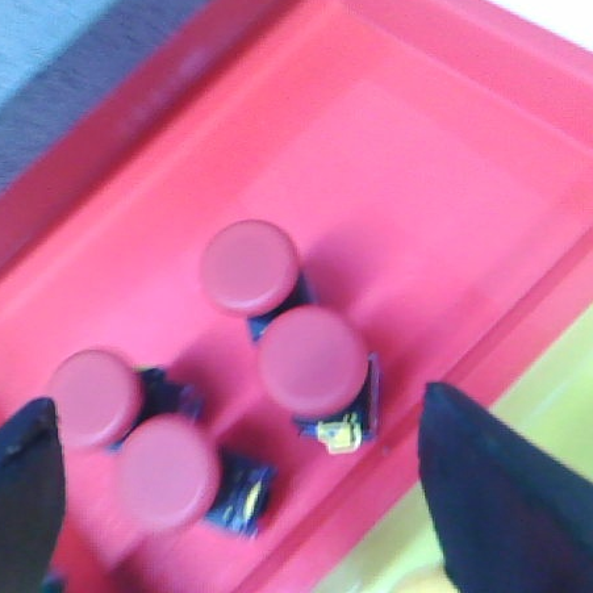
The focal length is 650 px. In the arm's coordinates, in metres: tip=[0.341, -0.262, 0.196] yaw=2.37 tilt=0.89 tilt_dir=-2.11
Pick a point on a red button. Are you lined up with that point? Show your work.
Red button: pixel (310, 353)
Where the gripper would land, going straight down: (358, 528)
Error right in the image ≈ -0.004 m
Error up in the image ≈ 0.049 m
Image right, in the arm's axes = (cos(yaw), sin(yaw)) = (cos(2.37), sin(2.37)) = (-0.717, 0.697)
Image up, in the arm's axes = (-sin(yaw), cos(yaw)) = (-0.697, -0.717)
Move = error right × image right + error up × image up = -0.004 × (-0.717, 0.697) + 0.049 × (-0.697, -0.717) = (-0.031, -0.038) m
Target = tip + move = (0.341, -0.262) + (-0.031, -0.038) = (0.310, -0.300) m
Length of the move = √((-0.031)² + (-0.038)²) = 0.049 m
Lined up (within 0.02 m)? 0.049 ≥ 0.02, so no
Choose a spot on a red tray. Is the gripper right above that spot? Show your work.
Red tray: pixel (454, 162)
Where the gripper would land, going straight down: (358, 528)
Error right in the image ≈ 0.060 m
Error up in the image ≈ 0.163 m
Image right, in the arm's axes = (cos(yaw), sin(yaw)) = (cos(2.37), sin(2.37)) = (-0.717, 0.697)
Image up, in the arm's axes = (-sin(yaw), cos(yaw)) = (-0.697, -0.717)
Move = error right × image right + error up × image up = 0.060 × (-0.717, 0.697) + 0.163 × (-0.697, -0.717) = (-0.157, -0.075) m
Target = tip + move = (0.341, -0.262) + (-0.157, -0.075) = (0.184, -0.337) m
Length of the move = √((-0.157)² + (-0.075)²) = 0.174 m
Lined up (within 0.02 m)? 0.174 ≥ 0.02, so no
